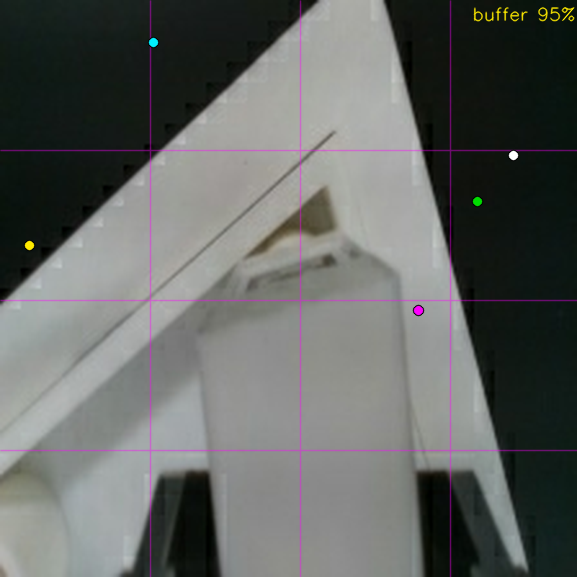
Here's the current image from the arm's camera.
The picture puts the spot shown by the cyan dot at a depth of 14.5 centimetres.
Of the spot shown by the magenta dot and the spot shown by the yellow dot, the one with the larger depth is the spot shown by the yellow dot.
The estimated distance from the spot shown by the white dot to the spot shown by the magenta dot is 5.2 centimetres.
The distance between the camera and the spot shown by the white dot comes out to 14.2 centimetres.
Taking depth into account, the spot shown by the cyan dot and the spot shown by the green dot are 11.9 centimetres apart.
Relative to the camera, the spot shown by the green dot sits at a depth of 14.4 centimetres.
